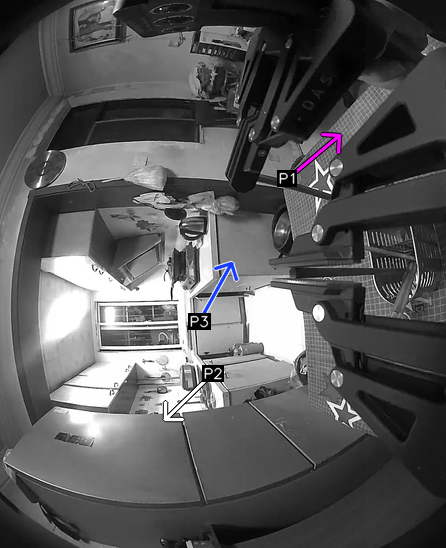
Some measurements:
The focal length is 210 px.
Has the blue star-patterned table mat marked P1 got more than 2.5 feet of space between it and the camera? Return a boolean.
False
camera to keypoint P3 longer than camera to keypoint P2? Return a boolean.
True
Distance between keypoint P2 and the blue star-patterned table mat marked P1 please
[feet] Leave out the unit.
4.0
